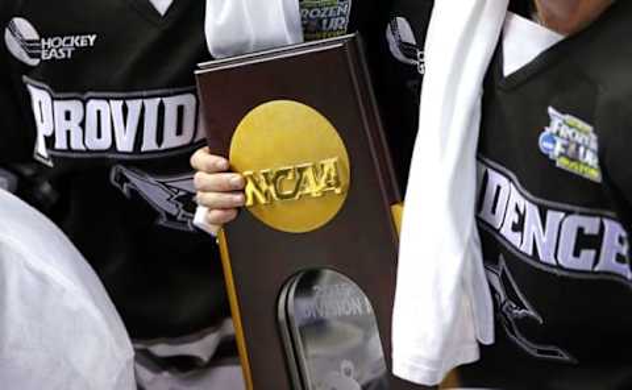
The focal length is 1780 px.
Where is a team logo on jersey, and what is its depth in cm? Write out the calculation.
Position in the image: (113, 123)
Edge pixels: (36, 123), (199, 127)
Size in pixels = sqrt((199 - 36)^2 + (127 - 123)^2) = 163 px
Real size ≈ 19.5 cm
Depth = focal length * real size / size in pixels = 1780 * 19.5 / 163 = 212.9 cm
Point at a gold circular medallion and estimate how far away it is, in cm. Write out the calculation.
Position in the image: (291, 166)
Edge pixels: (263, 103), (317, 227)
Size in pixels = sqrt((317 - 263)^2 + (227 - 103)^2) = 135 px
Real size ≈ 14.7 cm
Depth = focal length * real size / size in pixels = 1780 * 14.7 / 135 = 193.8 cm
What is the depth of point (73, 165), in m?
2.158
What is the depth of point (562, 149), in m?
1.719
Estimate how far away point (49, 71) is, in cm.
213.1
